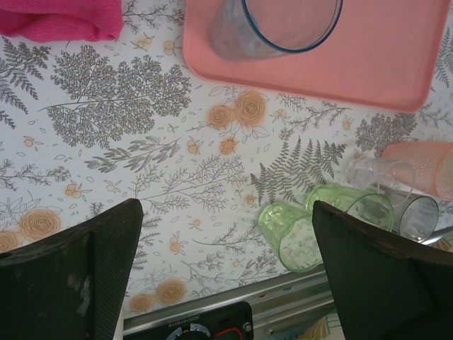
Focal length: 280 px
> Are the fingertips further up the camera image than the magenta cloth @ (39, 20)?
no
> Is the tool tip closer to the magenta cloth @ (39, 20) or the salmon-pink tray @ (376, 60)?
the magenta cloth
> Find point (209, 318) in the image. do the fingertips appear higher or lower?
higher
